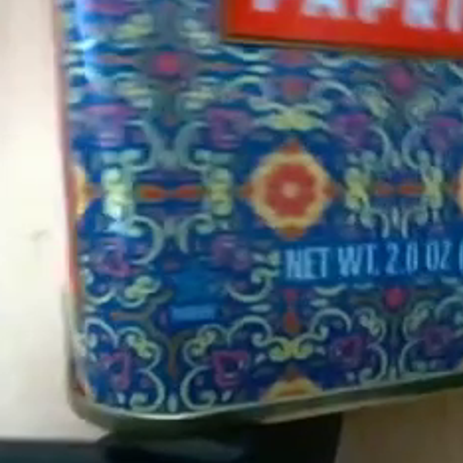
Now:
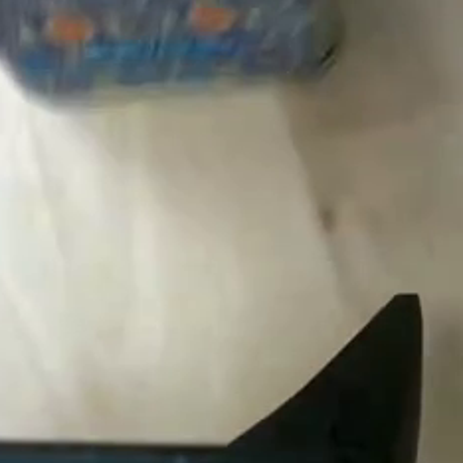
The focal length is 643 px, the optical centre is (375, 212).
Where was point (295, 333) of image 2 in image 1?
out of view
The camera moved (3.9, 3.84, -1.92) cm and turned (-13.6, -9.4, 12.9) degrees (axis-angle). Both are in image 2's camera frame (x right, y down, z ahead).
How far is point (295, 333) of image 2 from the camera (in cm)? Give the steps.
Match in image 1: out of view, so can't triangulate
Depth ≈ 12.0 cm
